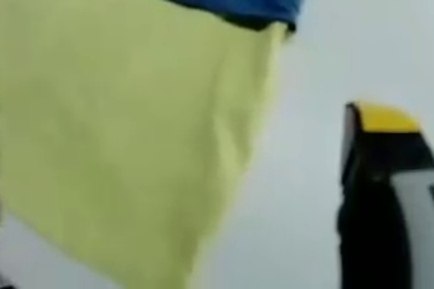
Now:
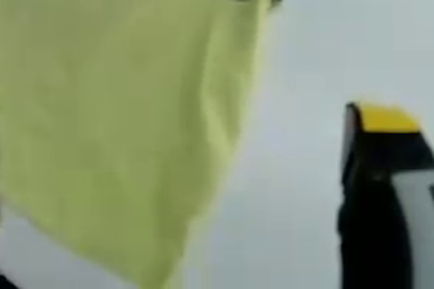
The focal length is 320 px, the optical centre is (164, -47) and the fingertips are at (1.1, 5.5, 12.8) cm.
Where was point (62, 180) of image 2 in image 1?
[72, 197]
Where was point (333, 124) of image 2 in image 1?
[335, 129]
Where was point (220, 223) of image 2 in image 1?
[228, 244]
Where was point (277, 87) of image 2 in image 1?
[287, 117]
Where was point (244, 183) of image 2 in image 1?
[253, 209]
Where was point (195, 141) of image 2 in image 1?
[207, 165]
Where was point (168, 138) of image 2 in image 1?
[180, 162]
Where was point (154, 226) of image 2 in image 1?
[163, 243]
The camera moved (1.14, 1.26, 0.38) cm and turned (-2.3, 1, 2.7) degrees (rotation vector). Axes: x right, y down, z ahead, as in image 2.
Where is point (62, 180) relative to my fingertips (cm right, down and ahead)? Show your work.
Match in image 1: (72, 197)
Lens distortion: too large to triangulate
Estimated depth ≈ 16.0 cm
Right of the camera ≈ -6.5 cm
Down from the camera ≈ 14.6 cm
Offset = (right, down, depth) − fingertips = (-6.5, 14.6, 16.0) − (1.1, 5.5, 12.8) = (-7.6, 9.1, 3.2) cm
Would the fingertips close on that exact spot? no
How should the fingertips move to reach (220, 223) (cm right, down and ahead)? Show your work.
Match in image 1: (228, 244)
Lens distortion: too large to triangulate
Estimated depth ≈ 13.6 cm
Right of the camera ≈ 3.3 cm
Down from the camera ≈ 15.9 cm
Offset = (right, down, depth) − fingertips = (3.3, 15.9, 13.6) − (1.1, 5.5, 12.8) = (2.2, 10.4, 0.8) cm
Would the fingertips close on that exact spot? no
